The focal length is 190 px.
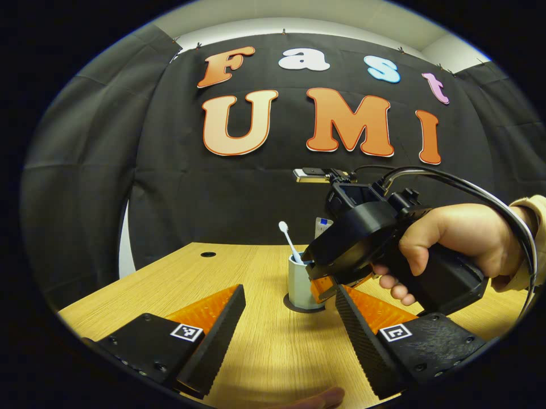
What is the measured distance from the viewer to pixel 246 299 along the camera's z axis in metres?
0.318

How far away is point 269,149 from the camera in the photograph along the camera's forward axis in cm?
67.8

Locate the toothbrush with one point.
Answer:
(289, 241)

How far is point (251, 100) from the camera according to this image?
639mm

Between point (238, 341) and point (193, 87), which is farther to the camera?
point (193, 87)

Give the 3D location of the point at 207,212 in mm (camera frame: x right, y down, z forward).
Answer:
(-278, 35, 741)

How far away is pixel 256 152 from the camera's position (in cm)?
68.5

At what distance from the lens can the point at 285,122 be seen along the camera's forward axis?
65.0 cm

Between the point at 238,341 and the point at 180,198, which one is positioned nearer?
the point at 238,341

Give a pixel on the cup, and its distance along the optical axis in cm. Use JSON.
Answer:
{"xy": [303, 284], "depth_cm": 27.4}

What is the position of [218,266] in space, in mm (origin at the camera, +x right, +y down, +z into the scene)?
(-168, 211, 504)

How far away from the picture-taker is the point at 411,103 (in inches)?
22.68

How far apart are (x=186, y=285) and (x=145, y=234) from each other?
418 mm

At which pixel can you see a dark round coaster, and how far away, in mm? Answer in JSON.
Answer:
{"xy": [292, 307], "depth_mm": 285}

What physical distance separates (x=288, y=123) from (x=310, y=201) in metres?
0.365

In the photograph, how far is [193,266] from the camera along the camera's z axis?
1.620 feet

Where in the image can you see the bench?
(268,351)

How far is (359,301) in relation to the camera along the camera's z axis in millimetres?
102

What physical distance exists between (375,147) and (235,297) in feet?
2.551

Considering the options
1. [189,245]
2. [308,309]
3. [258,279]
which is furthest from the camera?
[189,245]

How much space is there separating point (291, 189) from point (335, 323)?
559 mm
